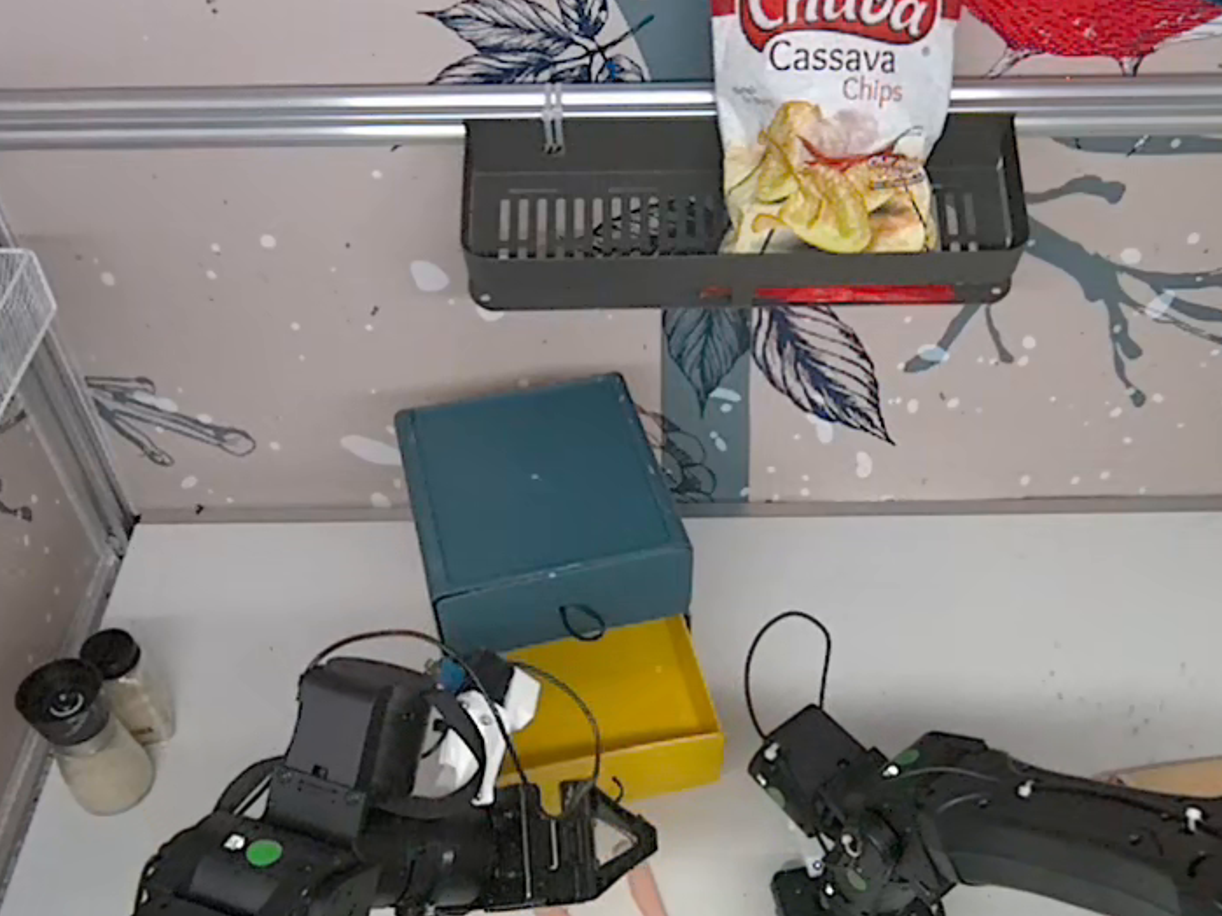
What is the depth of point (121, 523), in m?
1.247
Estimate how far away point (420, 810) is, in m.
0.674
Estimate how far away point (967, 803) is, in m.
0.658
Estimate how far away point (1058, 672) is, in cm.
111.0
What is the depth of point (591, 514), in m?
0.925
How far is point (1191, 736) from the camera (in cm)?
106.3
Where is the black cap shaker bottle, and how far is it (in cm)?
(104, 770), 98.5 cm
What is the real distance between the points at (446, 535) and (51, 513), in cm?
49.8
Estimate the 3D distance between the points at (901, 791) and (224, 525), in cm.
81.5
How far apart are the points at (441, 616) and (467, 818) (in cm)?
23.3
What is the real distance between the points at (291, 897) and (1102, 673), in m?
0.784
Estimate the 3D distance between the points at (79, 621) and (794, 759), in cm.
76.8
